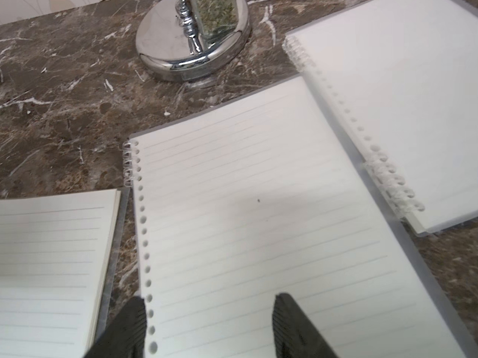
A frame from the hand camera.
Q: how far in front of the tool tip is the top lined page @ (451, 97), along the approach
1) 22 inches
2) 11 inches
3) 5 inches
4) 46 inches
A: 3
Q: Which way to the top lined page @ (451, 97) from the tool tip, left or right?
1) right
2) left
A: 1
